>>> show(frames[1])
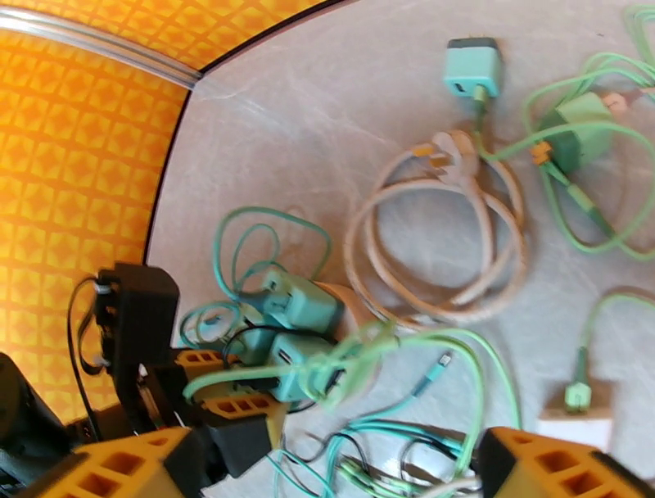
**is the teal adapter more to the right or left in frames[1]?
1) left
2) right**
2

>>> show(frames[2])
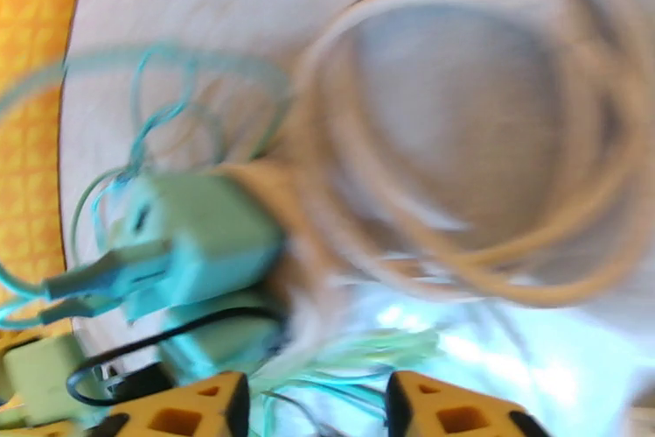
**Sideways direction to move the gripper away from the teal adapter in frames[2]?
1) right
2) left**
1

